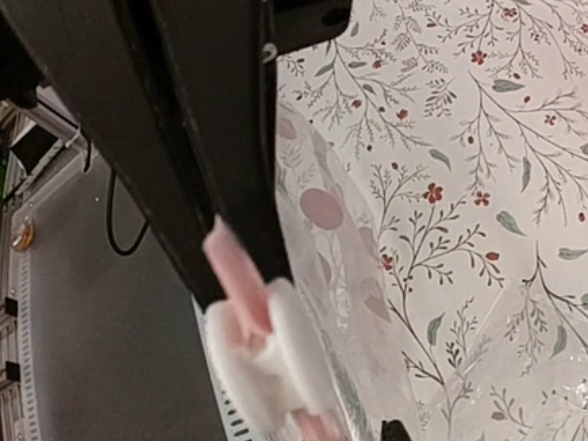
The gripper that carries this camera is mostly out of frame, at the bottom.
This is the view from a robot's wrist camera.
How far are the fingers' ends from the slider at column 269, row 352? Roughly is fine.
roughly 4 cm
